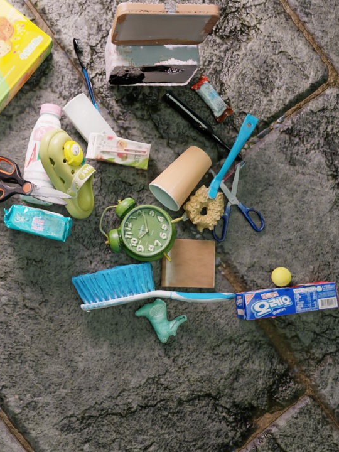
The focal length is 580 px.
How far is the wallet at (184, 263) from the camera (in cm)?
119.3
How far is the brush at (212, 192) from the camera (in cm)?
116.1
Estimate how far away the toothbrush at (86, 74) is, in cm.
118.1
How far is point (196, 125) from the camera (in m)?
1.197
